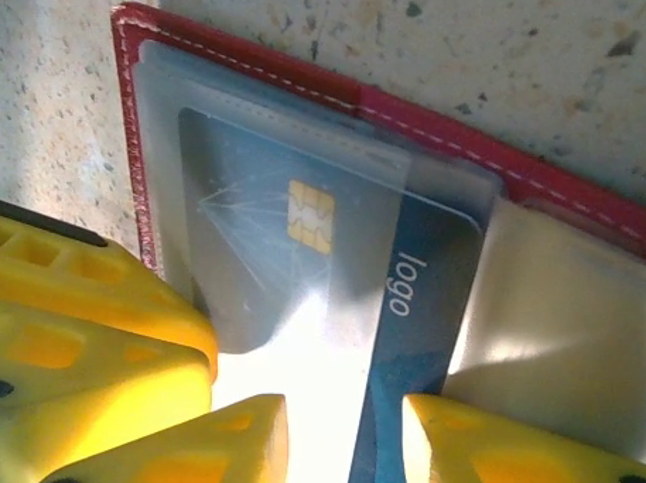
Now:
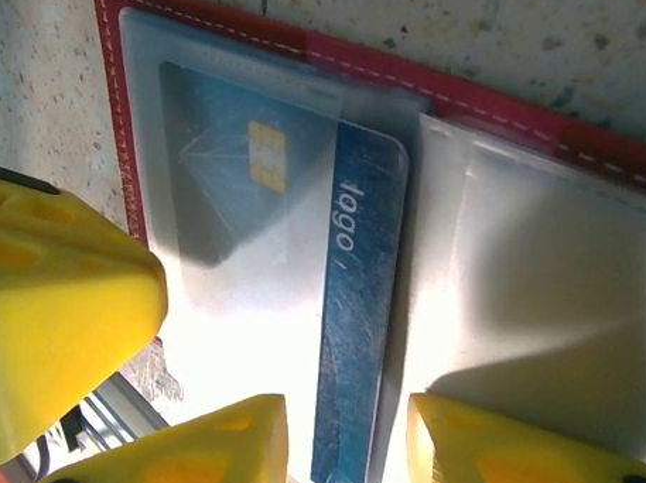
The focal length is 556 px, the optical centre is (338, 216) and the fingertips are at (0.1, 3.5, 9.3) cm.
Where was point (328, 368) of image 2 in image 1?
[370, 420]
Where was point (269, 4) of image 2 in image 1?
[320, 51]
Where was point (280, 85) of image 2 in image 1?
[332, 147]
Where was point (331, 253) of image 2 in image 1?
[383, 316]
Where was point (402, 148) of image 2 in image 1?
[476, 227]
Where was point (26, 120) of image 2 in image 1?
[27, 131]
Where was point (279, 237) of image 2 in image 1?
[319, 295]
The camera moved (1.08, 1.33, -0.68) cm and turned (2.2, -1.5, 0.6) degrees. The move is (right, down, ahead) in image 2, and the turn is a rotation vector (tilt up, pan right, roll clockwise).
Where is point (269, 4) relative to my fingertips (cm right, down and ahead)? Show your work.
Same point in image 1: (320, 51)
Lens distortion: small
With the camera's turn undone = (320, 51) rotated by (-2.2, 1.5, -0.6) degrees = (333, 74)
Shift in y = 74 - 4 = 70 px
Pixels from centre = 74 - 216 = -142 px
Depth = (focal length × move down - pixels from centre × move ahead) / shift = (556 × 1.33 - (-142) × (-0.68)) / 70 = (739.48 - 96.56) / 70 = 642.92 / 70 = 9.2 cm
Right of the camera = (x - centre x) × depth / focal length = (269 - 338) × 9.2 / 556 = -1.1 cm
Down from the camera = (y - centre y) × depth / focal length = (4 - 216) × 9.2 / 556 = -3.5 cm
From the fingertips = (right, down, depth) - fingertips = (-1.1, -3.5, 9.2) - (0.1, 3.5, 9.3) = (-1.2, -7.0, -0.1) cm
Is that point where the fingertips would close? no
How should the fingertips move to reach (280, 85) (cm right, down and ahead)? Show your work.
Same point in image 1: (332, 147)
Lens distortion: small
With the camera's turn undone = (332, 147) rotated by (-2.2, 1.5, -0.6) degrees = (346, 169)
Shift in y = 169 - 85 = 84 px
Pixels from centre = 169 - 216 = -47 px
Depth = (focal length × move down - pixels from centre × move ahead) / shift = (556 × 1.33 - (-47) × (-0.68)) / 84 = (739.48 - 31.96) / 84 = 707.52 / 84 = 8.4 cm
Right of the camera = (x - centre x) × depth / focal length = (280 - 338) × 8.4 / 556 = -0.9 cm
Down from the camera = (y - centre y) × depth / focal length = (85 - 216) × 8.4 / 556 = -2.0 cm
From the fingertips = (right, down, depth) - fingertips = (-0.9, -2.0, 8.4) - (0.1, 3.5, 9.3) = (-1.0, -5.5, -0.9) cm
Is that point where the fingertips would close? no
